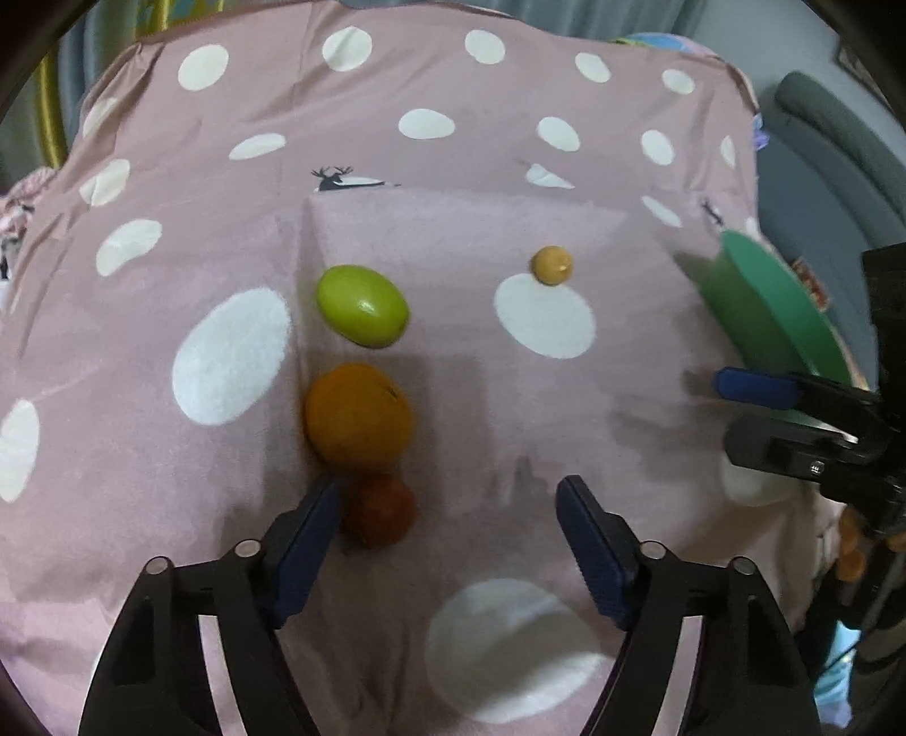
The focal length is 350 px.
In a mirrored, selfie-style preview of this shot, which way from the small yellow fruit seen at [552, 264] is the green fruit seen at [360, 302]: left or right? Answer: Right.
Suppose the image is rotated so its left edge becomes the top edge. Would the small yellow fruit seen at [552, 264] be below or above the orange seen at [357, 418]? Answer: Below.
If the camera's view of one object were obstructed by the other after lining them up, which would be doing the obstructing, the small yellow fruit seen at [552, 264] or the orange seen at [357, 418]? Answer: The orange.
